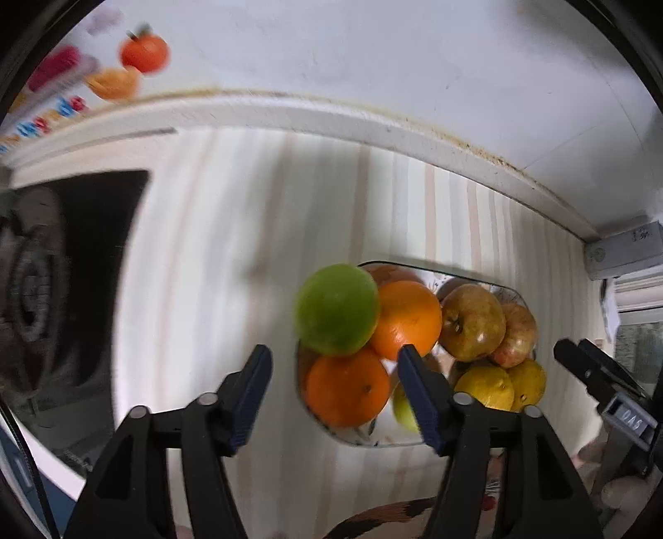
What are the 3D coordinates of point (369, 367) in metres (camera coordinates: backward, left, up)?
(-0.172, -0.026, -0.060)

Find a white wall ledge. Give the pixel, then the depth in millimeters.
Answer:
(332, 120), 229 millimeters

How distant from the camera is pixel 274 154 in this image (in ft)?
0.790

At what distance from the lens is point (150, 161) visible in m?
0.214

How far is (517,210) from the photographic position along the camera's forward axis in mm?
298

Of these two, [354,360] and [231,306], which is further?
[231,306]

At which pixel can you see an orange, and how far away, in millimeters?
(408, 318), 181 millimeters

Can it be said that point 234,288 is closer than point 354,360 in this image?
No

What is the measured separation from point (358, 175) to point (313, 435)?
26.5cm

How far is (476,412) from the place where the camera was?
0.212 feet

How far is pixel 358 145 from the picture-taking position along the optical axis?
25.9cm

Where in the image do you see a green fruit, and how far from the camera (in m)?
(337, 309), 0.146 m

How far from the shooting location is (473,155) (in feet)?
0.796

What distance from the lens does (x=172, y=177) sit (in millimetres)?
217

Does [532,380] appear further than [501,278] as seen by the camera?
No

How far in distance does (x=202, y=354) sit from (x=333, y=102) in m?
0.277

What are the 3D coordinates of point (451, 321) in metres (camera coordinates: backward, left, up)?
(-0.199, -0.101, -0.034)

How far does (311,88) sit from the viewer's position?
0.197 meters

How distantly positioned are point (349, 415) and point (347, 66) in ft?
0.940

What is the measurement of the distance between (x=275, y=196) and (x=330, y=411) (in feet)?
0.642

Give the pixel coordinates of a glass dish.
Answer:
(504, 290)
